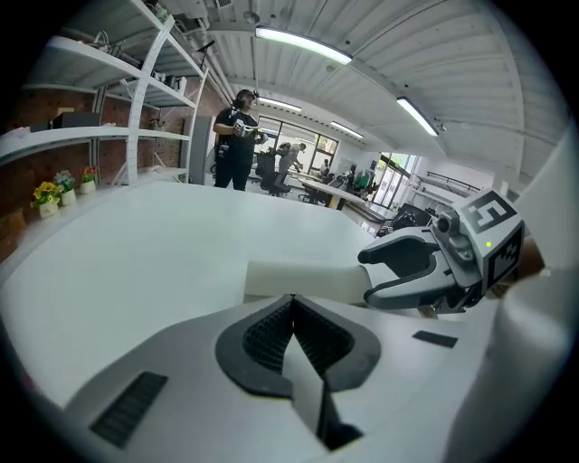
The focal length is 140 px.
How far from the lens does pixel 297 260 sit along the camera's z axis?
0.727 feet

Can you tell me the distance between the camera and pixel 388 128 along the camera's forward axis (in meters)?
2.803

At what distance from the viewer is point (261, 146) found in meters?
4.493

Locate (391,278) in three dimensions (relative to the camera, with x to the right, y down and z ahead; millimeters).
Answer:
(209, 104, 238)

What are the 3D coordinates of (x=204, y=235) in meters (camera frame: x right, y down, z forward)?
(-0.149, 0.011, 0.211)

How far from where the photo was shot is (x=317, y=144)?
4543mm

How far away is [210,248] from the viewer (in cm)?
18.9

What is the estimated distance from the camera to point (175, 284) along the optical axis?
0.387ft

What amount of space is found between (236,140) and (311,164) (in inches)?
164.07

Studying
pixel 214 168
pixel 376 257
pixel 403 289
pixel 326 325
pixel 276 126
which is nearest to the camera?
pixel 326 325

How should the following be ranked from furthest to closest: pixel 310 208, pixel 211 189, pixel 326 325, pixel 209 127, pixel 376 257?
pixel 209 127 > pixel 310 208 > pixel 211 189 > pixel 376 257 > pixel 326 325

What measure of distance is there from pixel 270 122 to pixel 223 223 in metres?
5.399

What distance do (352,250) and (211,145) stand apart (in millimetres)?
2914

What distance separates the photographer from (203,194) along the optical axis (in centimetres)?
36.3

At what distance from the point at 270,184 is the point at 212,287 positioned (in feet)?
8.480

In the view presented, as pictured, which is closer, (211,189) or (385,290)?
(385,290)

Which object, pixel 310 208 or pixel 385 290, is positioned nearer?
pixel 385 290

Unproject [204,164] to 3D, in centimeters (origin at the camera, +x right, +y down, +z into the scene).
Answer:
(-156.9, -118.8, 211.2)

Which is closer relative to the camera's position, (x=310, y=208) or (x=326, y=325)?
(x=326, y=325)

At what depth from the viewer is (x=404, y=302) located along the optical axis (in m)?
0.107

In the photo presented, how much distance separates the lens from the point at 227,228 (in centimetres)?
25.2

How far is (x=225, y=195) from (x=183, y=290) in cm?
34.5

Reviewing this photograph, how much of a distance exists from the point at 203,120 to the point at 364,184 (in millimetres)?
5937
